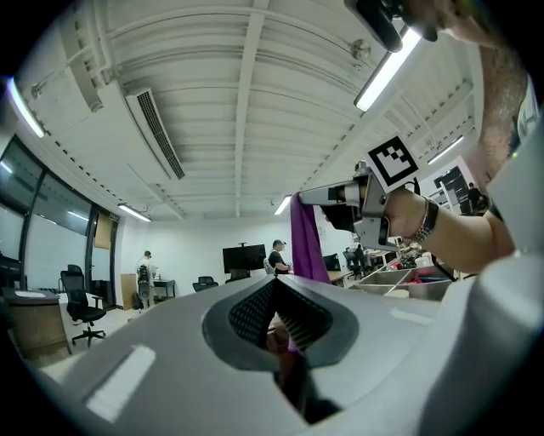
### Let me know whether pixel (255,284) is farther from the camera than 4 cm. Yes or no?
Yes.

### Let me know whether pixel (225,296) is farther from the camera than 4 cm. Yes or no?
Yes.

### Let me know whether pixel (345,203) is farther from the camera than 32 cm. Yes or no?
No.

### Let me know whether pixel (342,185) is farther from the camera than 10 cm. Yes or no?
Yes.

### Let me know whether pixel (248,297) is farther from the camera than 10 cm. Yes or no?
No.

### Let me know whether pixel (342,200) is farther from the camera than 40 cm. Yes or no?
No.

